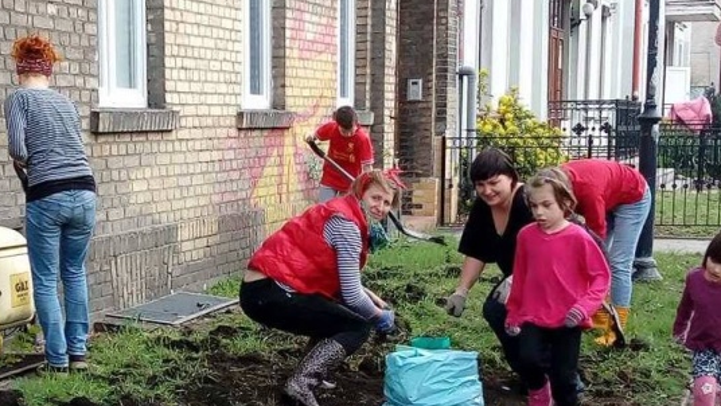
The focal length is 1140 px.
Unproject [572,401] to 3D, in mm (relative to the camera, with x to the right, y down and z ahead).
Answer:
(943, 888, 5159)

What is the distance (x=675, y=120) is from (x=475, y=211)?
66.2ft

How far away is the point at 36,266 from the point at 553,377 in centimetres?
282

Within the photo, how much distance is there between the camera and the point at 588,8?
87.7 feet

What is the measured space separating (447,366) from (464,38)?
1202 centimetres

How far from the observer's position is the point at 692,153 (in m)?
19.6

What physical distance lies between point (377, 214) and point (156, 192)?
11.6ft

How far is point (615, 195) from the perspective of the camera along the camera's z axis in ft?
24.1

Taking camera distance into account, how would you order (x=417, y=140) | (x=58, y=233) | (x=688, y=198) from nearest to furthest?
(x=58, y=233) → (x=417, y=140) → (x=688, y=198)

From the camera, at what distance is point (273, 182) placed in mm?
10726

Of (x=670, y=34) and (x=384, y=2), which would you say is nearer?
(x=384, y=2)

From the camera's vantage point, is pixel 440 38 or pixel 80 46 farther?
pixel 440 38

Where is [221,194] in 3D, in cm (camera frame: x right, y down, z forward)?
(-119, -8, 964)

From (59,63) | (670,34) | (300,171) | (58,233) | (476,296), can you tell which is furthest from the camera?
(670,34)

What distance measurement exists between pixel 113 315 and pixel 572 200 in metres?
3.74

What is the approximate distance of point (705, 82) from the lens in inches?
2175

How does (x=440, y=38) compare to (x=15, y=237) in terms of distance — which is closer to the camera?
(x=15, y=237)

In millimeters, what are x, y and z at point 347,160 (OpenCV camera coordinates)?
(-124, -400, 10774)

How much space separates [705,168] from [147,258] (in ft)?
47.2

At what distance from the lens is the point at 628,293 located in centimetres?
789

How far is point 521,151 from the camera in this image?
1591cm

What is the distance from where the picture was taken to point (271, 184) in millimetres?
10676

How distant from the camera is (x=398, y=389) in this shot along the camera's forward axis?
17.1 feet
